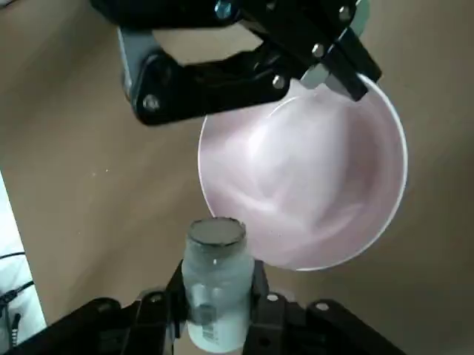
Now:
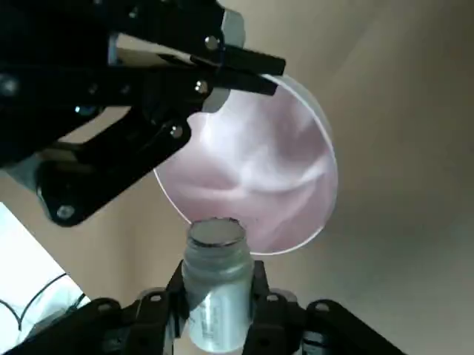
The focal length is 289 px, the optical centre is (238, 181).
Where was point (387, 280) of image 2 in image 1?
out of view
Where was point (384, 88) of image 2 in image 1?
[420, 169]
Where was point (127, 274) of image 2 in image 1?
[91, 274]
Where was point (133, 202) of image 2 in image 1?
[133, 200]
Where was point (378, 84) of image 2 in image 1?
[415, 163]
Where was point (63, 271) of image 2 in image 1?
[23, 249]
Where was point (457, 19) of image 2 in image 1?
out of view
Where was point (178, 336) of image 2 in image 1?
on the gripper
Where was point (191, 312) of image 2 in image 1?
moved
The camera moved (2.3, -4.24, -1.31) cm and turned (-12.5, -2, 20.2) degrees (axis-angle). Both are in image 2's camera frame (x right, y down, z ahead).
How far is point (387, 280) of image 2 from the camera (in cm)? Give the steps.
Same point in image 1: out of view, so can't triangulate
Depth by eye ≈ 28.7 cm
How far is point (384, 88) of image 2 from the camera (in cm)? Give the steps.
Same point in image 1: (420, 169)
Lens distortion: small
With the camera's turn undone = (420, 169) rotated by (12.5, 2, -20.2) degrees = (417, 34)
Disparity in y = 34 − 88 = -54 px
Pixels from centre = 34 − 181 = -147 px
Depth = (focal length × move down − pixels from centre × move ahead) ÷ disparity = (289 × (-4.24) − (-147) × (-1.31)) ÷ (-54) = (-1225.36 − 192.57) ÷ (-54) = -1417.93 ÷ (-54) = 26.3 cm
